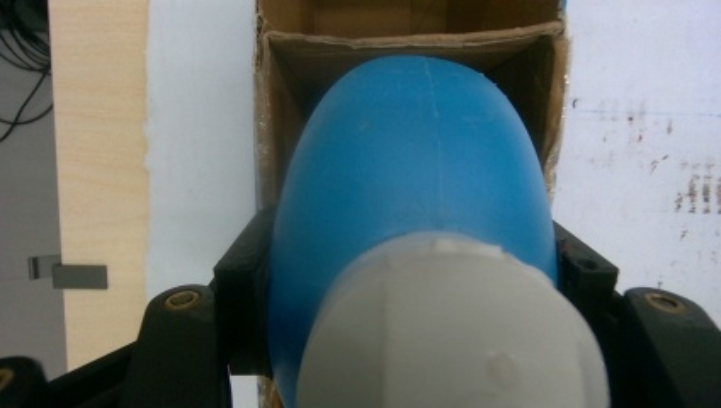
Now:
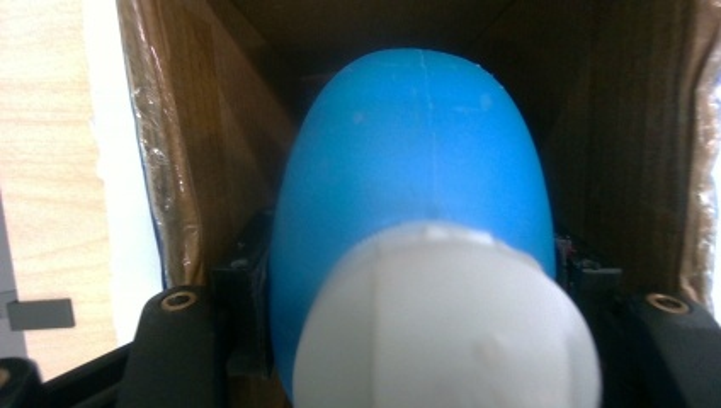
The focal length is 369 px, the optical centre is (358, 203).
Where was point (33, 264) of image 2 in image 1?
[77, 234]
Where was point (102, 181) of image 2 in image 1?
[144, 170]
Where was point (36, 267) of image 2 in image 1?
[80, 237]
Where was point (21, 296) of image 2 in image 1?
[64, 260]
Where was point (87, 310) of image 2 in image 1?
[120, 276]
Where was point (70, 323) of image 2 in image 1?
[104, 286]
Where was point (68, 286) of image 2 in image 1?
[106, 255]
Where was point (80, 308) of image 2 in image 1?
[114, 274]
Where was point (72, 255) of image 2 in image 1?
[112, 229]
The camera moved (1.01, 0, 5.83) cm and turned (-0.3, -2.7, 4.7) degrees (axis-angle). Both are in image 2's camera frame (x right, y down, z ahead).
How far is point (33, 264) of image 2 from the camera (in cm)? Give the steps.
Match in image 1: (77, 234)
Lens distortion: small
With the camera's turn undone = (77, 234) rotated by (0.3, 2.7, -4.7) degrees = (107, 252)
Shift in x = 107 - 33 = 74 px
Pixels from centre = 107 - 358 = -251 px
Depth = (focal length × move right - pixels from centre × move ahead) / shift = (369 × 1.01 - (-251) × 5.83) / 74 = (372.69 - (-1463.33)) / 74 = 1836.02 / 74 = 24.8 cm
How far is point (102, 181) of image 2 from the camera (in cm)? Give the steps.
Match in image 1: (144, 170)
Lens distortion: small
With the camera's turn undone = (144, 170) rotated by (0.3, 2.7, -4.7) degrees = (165, 185)
Shift in x = 165 - 102 = 63 px
Pixels from centre = 165 - 358 = -193 px
Depth = (focal length × move right - pixels from centre × move ahead) / shift = (369 × 1.01 - (-193) × 5.83) / 63 = (372.69 - (-1125.19)) / 63 = 1497.88 / 63 = 23.8 cm
